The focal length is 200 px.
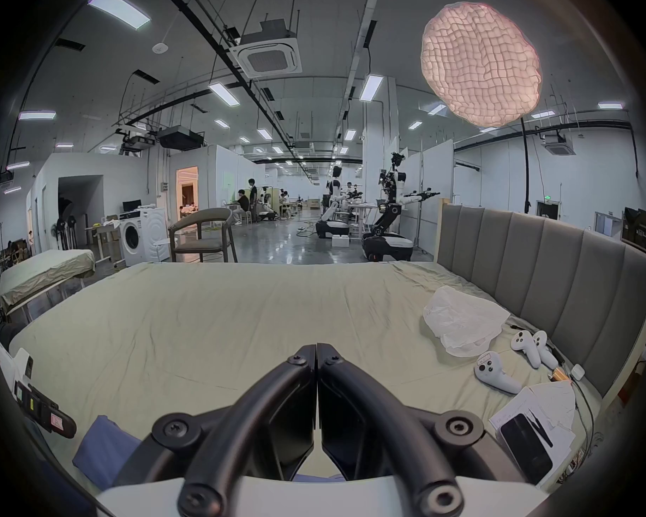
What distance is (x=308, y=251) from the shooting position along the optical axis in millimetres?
3275

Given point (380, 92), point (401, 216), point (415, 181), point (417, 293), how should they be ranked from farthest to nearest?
point (380, 92) > point (401, 216) > point (415, 181) > point (417, 293)

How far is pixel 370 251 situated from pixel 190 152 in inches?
299.18

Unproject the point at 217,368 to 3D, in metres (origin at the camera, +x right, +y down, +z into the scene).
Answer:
(-0.224, 0.236, 0.350)

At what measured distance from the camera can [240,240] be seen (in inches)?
166.84

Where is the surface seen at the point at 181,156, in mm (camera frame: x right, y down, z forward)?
(-5451, -3947, 5841)

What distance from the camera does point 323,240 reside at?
4139mm

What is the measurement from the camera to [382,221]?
2650 mm

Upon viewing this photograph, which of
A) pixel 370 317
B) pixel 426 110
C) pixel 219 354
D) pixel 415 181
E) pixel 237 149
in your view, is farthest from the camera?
pixel 237 149

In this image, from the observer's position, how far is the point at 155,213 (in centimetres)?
224.9

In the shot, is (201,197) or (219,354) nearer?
(219,354)

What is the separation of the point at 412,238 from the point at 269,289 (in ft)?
11.211

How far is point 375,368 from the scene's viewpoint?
379 mm

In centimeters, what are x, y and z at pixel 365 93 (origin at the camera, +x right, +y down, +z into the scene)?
(96.2, -371.5, 347.3)

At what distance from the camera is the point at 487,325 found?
0.406m

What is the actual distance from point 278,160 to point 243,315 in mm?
7872

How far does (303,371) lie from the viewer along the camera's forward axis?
7.8 cm

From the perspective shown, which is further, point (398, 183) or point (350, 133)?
point (350, 133)

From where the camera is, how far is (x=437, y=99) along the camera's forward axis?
15.913 ft

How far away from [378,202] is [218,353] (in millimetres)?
3706

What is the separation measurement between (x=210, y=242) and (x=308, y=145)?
7.238 meters

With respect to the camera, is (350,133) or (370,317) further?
(350,133)

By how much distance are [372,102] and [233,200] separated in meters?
5.938
